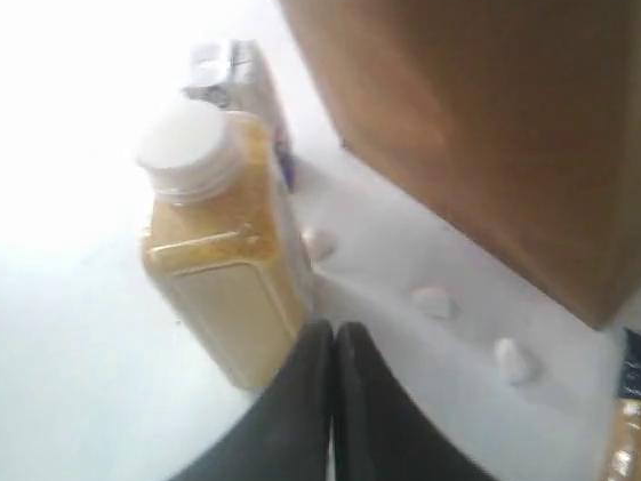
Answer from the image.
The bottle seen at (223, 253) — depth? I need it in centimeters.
21.6 cm.
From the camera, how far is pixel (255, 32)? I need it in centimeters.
54.7 cm.
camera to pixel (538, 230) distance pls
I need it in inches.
10.7 in.
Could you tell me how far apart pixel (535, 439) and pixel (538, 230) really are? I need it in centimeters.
10.3 cm.
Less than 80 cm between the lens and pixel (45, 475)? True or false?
True.
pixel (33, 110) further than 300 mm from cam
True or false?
True.
